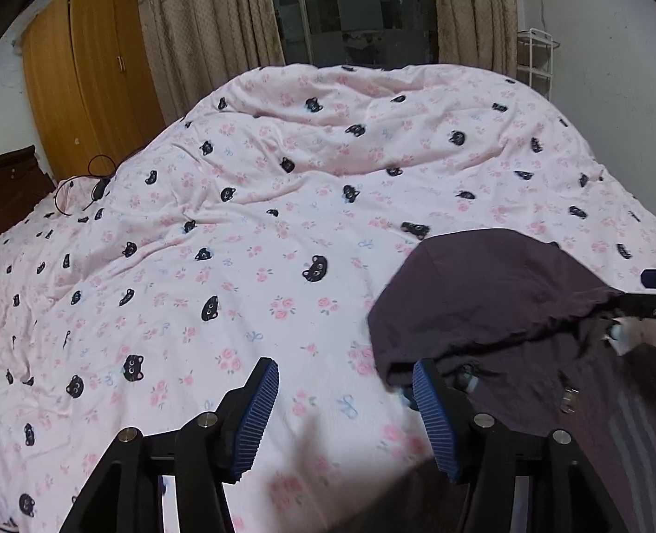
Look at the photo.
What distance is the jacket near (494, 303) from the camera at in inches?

That's 7.4 inches.

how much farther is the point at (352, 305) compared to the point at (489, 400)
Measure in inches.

Estimated 4.1 inches.

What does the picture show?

Two black grippers with blue pads are in front of a dark garment lying on a large white cloth printed with black bear faces and pink flowers.

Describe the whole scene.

A white cloth with black bear faces and small flowers is spread across most of the view, with a dark hooded garment lying on its right side. Two black grippers with ridged blue pads reach in from the bottom. Behind are a wooden cabinet, beige curtains beside a dark window, and a white rack near a pale wall.

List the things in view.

Printed white cloth, dark garment, grippers, wooden cabinet, curtains, window, white rack, black cable

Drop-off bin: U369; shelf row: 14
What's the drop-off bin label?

The drop-off bin label is U369.

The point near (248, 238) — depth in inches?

Its depth is about 14.5 inches.

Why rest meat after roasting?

Resting lets the juices settle so the meat stays moist when it is cut.

